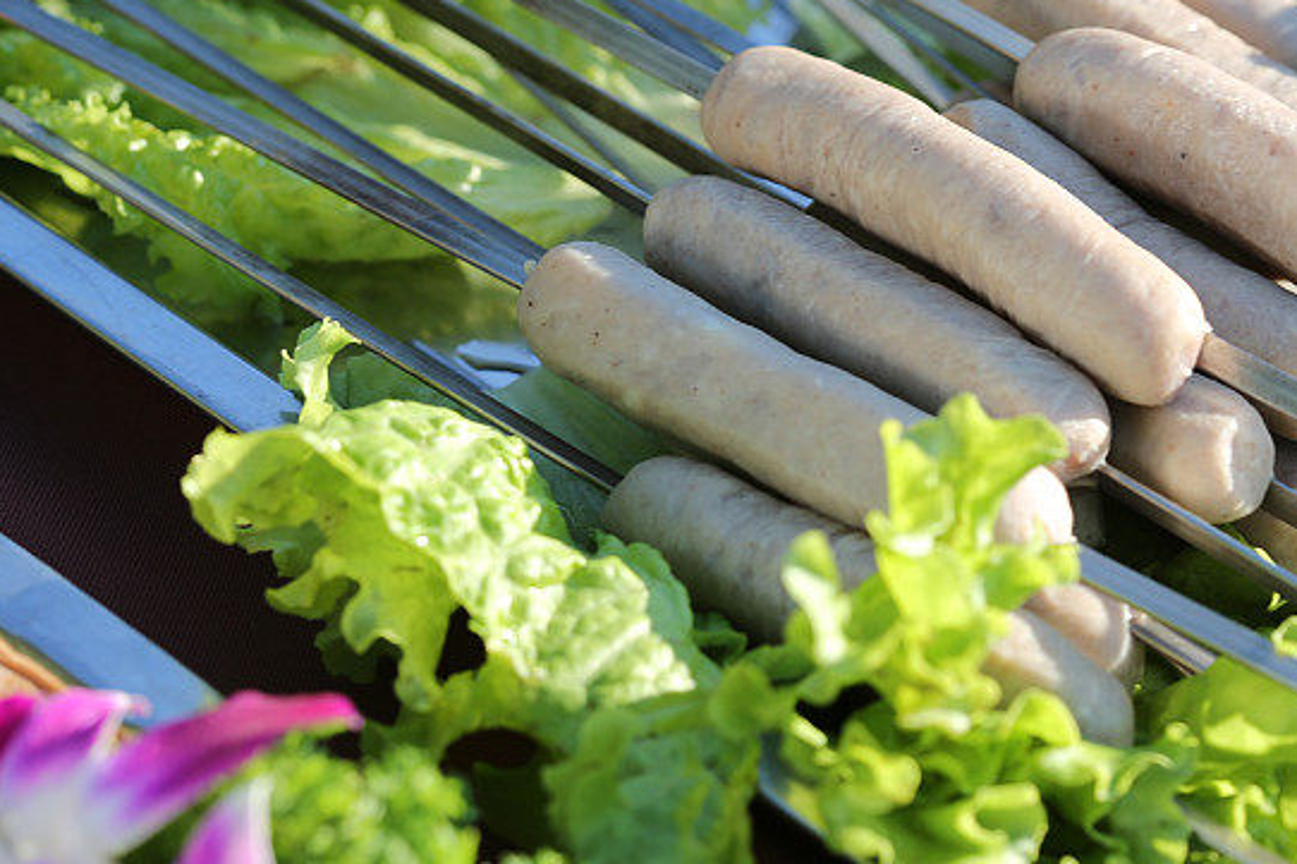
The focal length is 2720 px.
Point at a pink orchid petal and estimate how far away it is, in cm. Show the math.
Position in the image: (197, 759)
Endpoints: (89, 817), (341, 695)
Apparent size = sqrt((341 - 89)**2 + (817 - 695)**2) = 280 px
Physical size ~ 4.5 cm
Depth = focal length * physical size / apparent size = 2720 * 4.5 / 280 = 43.7 cm
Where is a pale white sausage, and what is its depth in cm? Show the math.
Position in the image: (735, 391)
Endpoints: (525, 286), (1066, 539)
Apparent size = sqrt((1066 - 525)**2 + (539 - 286)**2) = 597 px
Physical size ~ 12.1 cm
Depth = focal length * physical size / apparent size = 2720 * 12.1 / 597 = 55.1 cm
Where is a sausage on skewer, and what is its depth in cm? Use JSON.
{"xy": [1279, 197], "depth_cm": 58.3}
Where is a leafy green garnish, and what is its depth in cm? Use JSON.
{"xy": [1027, 752], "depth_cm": 49.8}
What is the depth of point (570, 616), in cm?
51.0
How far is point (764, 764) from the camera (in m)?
0.50
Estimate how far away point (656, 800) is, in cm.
48.2
